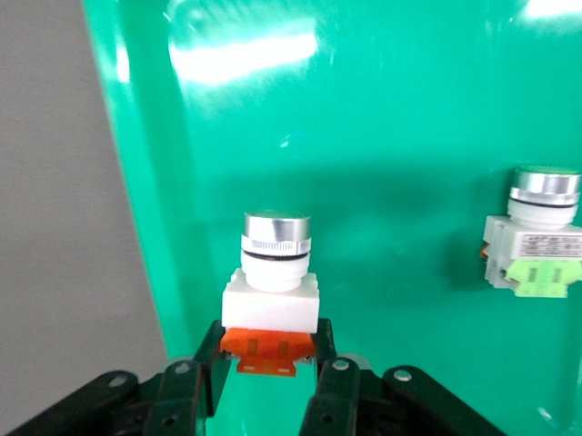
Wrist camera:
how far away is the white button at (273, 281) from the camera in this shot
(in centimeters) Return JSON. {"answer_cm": 13.9}
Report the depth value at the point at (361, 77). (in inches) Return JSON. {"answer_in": 6.9}
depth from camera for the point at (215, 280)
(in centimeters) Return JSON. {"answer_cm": 20.9}
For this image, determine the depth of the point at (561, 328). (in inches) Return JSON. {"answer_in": 8.2}
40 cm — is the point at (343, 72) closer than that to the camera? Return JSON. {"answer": true}
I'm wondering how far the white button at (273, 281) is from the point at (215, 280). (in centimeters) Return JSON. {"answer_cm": 8.0}
